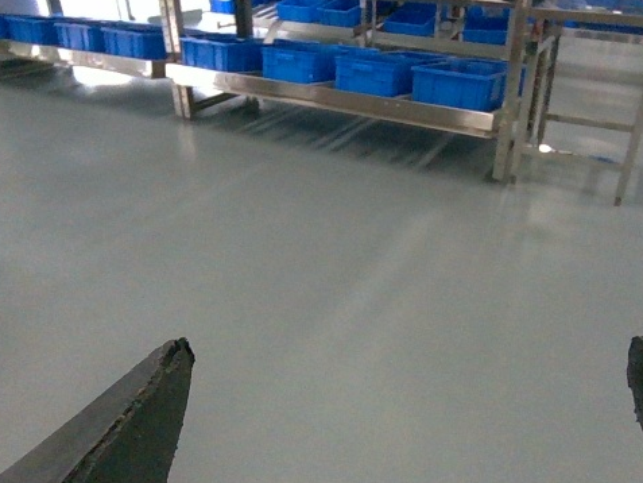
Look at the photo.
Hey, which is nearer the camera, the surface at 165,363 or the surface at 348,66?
The surface at 165,363, by the look of it.
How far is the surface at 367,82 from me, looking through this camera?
It's about 2.50m away.
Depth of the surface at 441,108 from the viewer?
Close to 2.32m.
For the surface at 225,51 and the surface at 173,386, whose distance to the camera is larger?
It would be the surface at 225,51.
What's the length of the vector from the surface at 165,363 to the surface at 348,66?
It's about 2.58m.
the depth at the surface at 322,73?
I'd estimate 2.72m.
